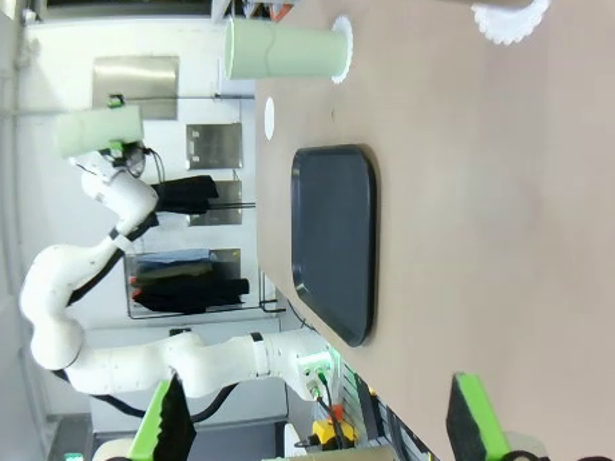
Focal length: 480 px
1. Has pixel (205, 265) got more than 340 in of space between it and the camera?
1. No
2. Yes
1
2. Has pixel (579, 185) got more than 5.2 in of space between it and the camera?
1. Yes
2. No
1
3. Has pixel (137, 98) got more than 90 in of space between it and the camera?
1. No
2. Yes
2
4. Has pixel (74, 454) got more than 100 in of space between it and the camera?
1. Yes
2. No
1
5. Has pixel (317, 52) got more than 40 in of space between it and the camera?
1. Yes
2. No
2
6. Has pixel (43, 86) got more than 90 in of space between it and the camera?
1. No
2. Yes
2
